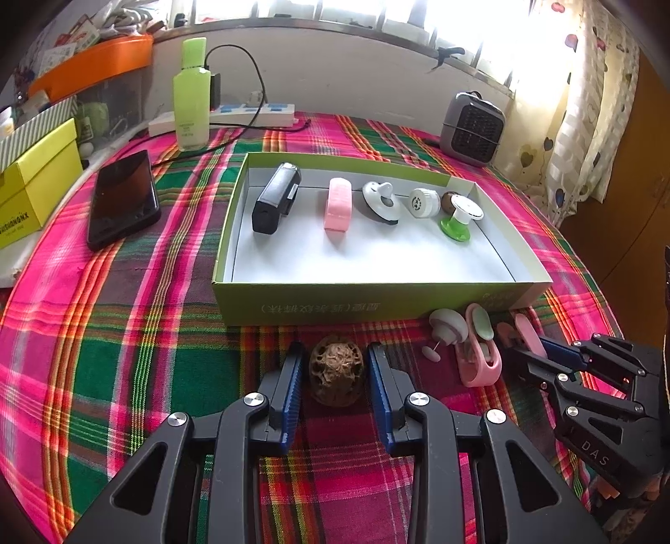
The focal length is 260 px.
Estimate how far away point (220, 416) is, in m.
0.07
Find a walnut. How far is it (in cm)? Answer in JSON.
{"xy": [336, 375], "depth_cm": 10.1}
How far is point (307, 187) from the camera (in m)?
0.23
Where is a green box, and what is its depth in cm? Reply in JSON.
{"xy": [377, 299], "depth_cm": 12.7}
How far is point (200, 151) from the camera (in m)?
0.26
